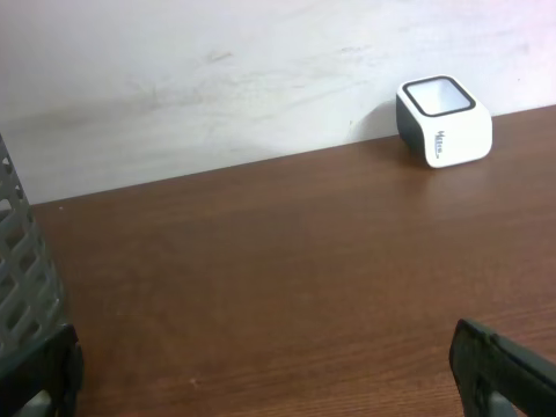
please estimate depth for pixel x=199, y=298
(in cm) roughly 36.4 centimeters
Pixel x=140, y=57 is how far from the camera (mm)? roughly 540 millimeters
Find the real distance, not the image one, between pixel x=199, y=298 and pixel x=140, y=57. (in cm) roughly 37.5 centimeters
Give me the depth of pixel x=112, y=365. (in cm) roughly 31.1 centimeters
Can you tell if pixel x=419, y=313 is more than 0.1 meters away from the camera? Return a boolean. true
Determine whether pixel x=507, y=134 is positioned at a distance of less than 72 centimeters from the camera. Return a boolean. true
